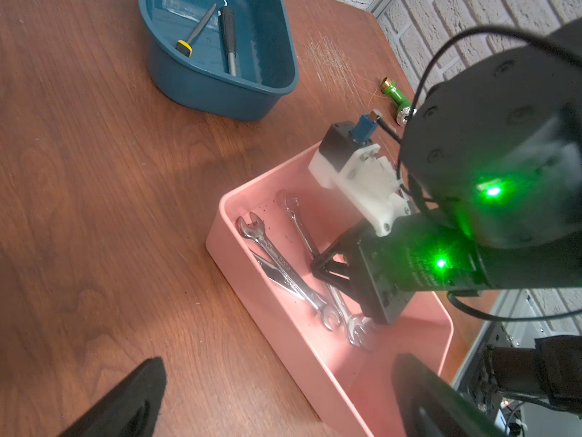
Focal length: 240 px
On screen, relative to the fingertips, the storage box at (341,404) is lower.
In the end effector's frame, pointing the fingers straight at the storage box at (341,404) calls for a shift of 4.2 centimeters to the right and 10.4 centimeters down.
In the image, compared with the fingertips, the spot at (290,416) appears lower.
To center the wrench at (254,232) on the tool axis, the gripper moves 3.1 centimeters to the left and 4.0 centimeters down.
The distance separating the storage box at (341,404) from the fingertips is 11.9 centimeters.
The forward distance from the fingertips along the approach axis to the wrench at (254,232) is 16.3 centimeters.
